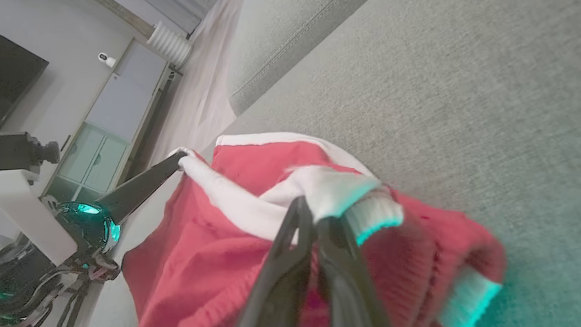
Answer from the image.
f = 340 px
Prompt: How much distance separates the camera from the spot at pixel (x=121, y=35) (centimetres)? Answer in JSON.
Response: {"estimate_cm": 337.0}

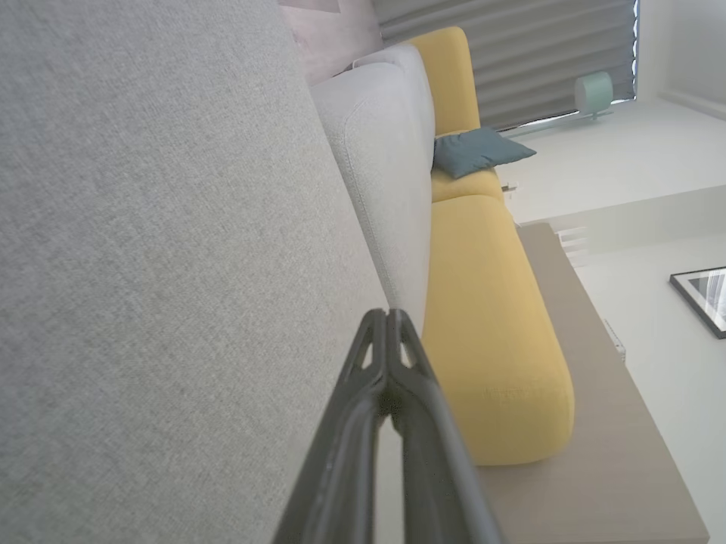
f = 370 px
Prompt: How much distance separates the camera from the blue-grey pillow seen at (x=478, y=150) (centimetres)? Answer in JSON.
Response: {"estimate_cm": 189.4}

